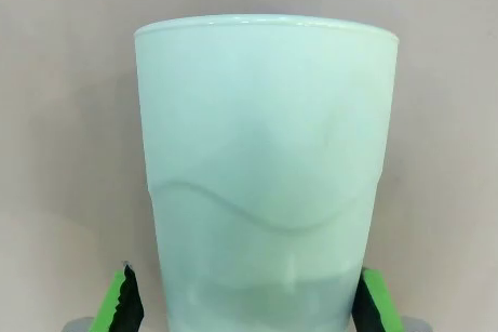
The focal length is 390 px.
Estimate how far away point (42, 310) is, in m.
0.209
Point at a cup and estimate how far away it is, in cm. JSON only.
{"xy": [265, 108], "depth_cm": 8.8}
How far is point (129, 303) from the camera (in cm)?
12.2
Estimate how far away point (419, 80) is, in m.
0.159
